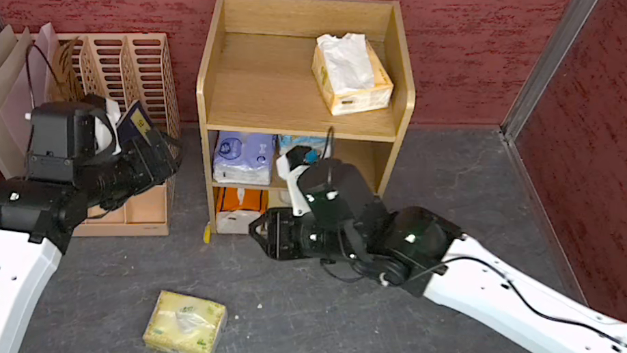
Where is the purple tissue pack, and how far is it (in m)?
(239, 157), 0.869 m
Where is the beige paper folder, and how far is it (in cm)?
(3, 70), 89.9 cm
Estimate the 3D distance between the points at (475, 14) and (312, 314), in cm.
69.4
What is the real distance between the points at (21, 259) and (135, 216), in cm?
59.0
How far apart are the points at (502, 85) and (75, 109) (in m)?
1.025
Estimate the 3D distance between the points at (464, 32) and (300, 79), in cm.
45.1
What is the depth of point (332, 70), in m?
0.778
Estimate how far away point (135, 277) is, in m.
0.978
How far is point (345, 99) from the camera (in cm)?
77.6
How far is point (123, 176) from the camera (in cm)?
62.2
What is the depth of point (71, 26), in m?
1.058
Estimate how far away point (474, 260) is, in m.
0.470
